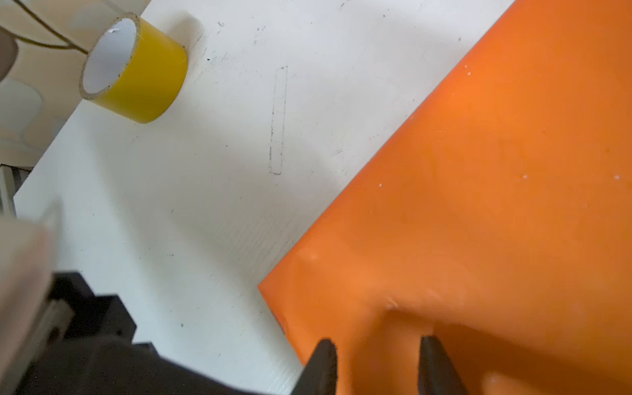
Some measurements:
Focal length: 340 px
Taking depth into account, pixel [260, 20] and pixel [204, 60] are 2.8 inches apart.
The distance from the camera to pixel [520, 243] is 3.4 inches.
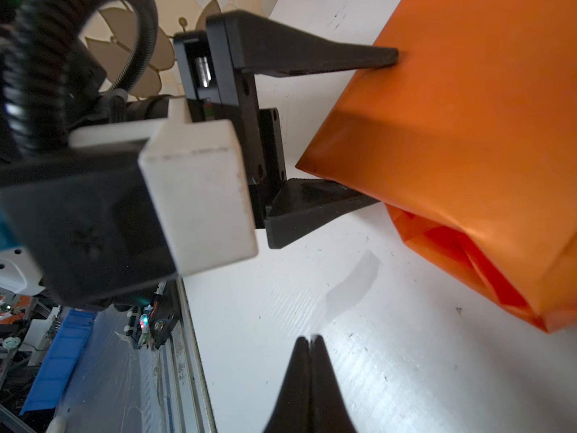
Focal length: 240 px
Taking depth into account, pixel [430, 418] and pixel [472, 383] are 1.1 inches apart.
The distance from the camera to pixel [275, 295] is 9.4 inches.
